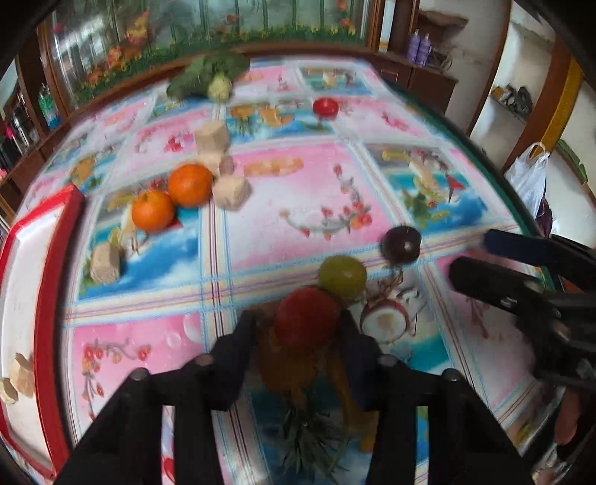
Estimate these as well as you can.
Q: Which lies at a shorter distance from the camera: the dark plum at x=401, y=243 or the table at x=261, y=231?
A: It's the dark plum.
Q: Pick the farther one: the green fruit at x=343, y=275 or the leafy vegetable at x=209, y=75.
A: The leafy vegetable is farther.
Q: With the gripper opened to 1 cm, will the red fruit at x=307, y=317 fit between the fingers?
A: no
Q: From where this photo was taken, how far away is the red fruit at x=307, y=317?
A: Close to 10.1 cm.
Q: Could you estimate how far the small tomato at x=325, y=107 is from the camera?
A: 22.8 cm from the camera.
